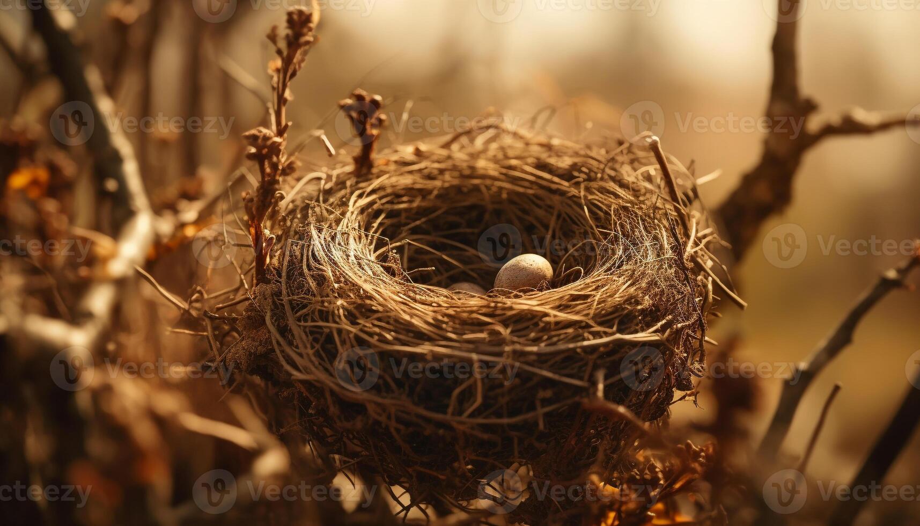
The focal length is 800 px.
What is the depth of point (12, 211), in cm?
26.9
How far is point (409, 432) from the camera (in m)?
0.199
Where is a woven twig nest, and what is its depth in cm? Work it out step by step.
Pixel: (490, 346)
Edges: (228, 357), (714, 262)
Size in pixels = sqrt((714 - 228)^2 + (357 - 262)^2) = 495 px
Actual size ≈ 13.3 cm
Depth = focal length * actual size / size in pixels = 800 * 13.3 / 495 = 21.5 cm
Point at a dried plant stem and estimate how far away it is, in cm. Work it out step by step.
Pixel: (276, 137)
Edges: (254, 284), (298, 7)
Size in pixels = sqrt((298 - 254)^2 + (284 - 7)^2) = 280 px
Actual size ≈ 7.1 cm
Depth = focal length * actual size / size in pixels = 800 * 7.1 / 280 = 20.3 cm
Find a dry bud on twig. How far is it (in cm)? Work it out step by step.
Pixel: (364, 124)
Edges: (362, 89), (366, 170)
Size in pixels = sqrt((366 - 362)^2 + (170 - 89)^2) = 81 px
Actual size ≈ 2.5 cm
Depth = focal length * actual size / size in pixels = 800 * 2.5 / 81 = 24.7 cm
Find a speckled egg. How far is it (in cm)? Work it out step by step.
Pixel: (524, 272)
Edges: (495, 280), (552, 266)
Size in pixels = sqrt((552 - 495)^2 + (280 - 266)^2) = 59 px
Actual size ≈ 1.9 cm
Depth = focal length * actual size / size in pixels = 800 * 1.9 / 59 = 25.8 cm
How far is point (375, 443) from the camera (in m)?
0.202
